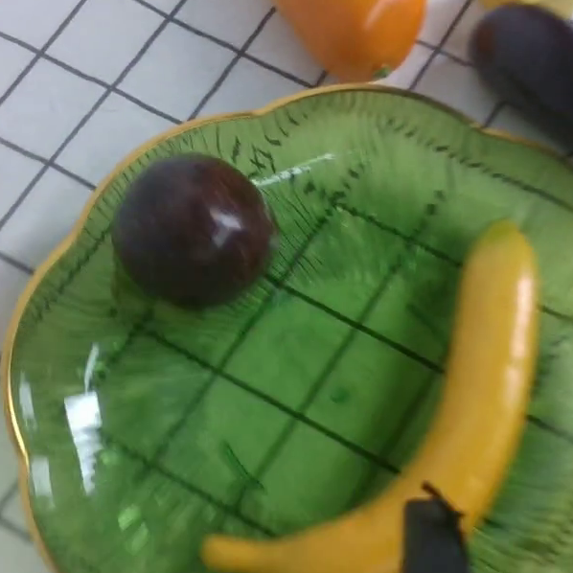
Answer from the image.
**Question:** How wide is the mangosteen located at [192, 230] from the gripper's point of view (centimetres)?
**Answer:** Approximately 5.6 centimetres.

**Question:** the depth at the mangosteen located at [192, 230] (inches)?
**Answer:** Approximately 11.8 inches.

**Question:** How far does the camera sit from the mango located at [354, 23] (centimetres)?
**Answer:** Approximately 34.9 centimetres.

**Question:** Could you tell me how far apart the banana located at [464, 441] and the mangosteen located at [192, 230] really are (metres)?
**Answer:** Approximately 0.120 metres.

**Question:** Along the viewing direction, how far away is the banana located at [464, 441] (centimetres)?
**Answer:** Approximately 30.0 centimetres.

